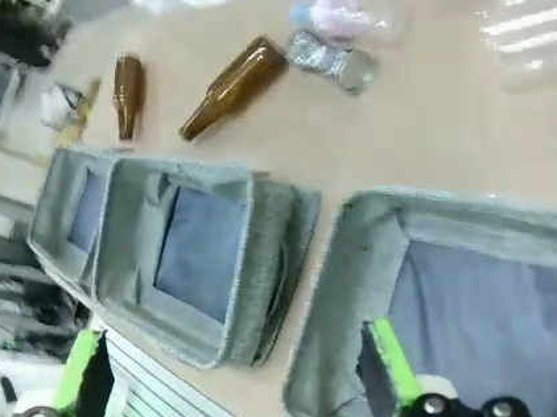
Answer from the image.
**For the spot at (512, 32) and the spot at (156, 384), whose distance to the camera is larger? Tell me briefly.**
The spot at (156, 384), by depth.

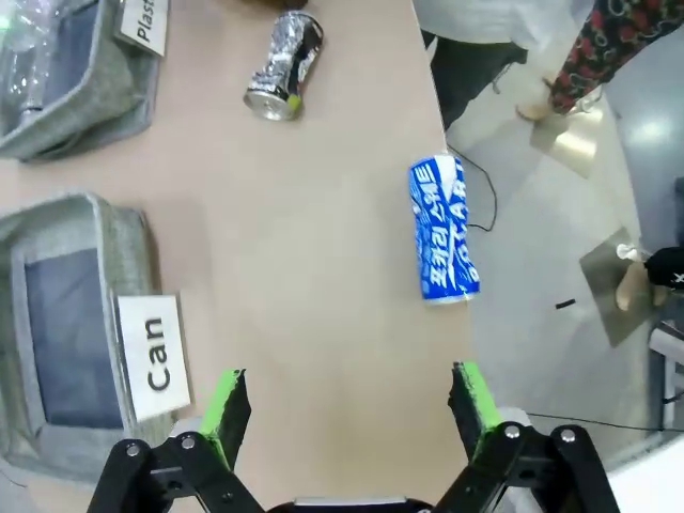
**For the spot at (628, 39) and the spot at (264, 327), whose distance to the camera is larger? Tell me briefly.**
The spot at (628, 39), by depth.

